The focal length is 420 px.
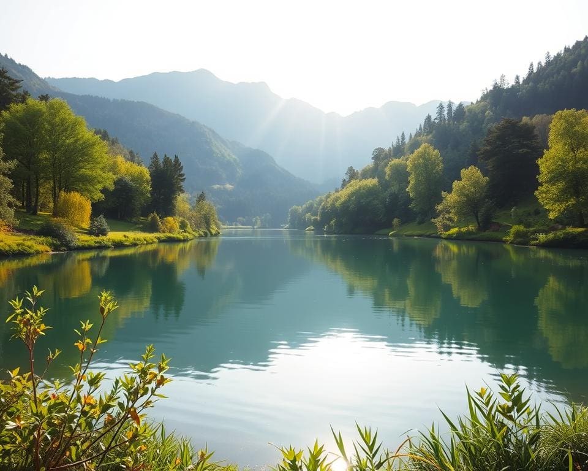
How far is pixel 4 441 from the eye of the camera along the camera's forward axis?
3465 millimetres

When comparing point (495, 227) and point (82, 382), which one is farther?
point (495, 227)

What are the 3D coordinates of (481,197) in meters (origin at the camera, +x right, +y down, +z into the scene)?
(31.31, -6.38, 69.50)

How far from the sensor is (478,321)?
15289 mm

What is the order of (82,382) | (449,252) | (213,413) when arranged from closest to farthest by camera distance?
(213,413), (82,382), (449,252)

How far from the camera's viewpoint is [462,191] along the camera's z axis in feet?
229

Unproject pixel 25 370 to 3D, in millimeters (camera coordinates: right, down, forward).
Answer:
(-6359, 3183, 9867)

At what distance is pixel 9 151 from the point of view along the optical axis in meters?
56.1

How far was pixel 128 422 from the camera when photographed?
486 cm

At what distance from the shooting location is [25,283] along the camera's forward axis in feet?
72.7

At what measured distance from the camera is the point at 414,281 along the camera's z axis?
81.7 feet

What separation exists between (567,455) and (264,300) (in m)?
16.5

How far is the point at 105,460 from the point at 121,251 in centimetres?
5016

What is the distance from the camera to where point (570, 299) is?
1852 cm

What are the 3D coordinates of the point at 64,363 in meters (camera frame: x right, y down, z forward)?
(-5.61, 3.12, 10.20)

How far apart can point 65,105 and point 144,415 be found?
66.9 metres

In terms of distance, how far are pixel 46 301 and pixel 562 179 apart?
2140 inches

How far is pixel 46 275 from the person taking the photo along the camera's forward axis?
26.1m

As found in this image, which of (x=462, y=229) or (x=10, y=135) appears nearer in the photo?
(x=10, y=135)

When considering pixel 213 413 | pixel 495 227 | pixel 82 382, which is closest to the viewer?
pixel 213 413

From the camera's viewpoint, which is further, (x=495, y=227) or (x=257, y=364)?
(x=495, y=227)

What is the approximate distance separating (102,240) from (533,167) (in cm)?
7240

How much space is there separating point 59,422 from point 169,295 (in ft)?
59.2
